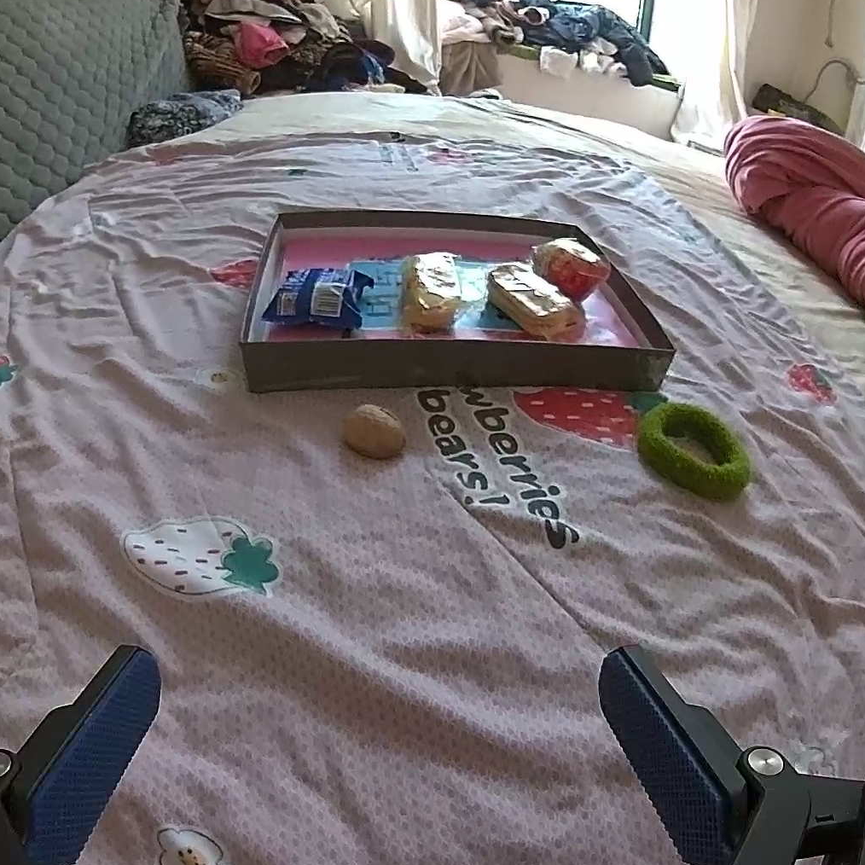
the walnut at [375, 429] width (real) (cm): 3.5
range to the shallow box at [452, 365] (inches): 13.2
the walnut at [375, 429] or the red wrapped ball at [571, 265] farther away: red wrapped ball
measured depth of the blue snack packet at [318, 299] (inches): 14.1
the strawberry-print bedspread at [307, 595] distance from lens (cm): 23.5
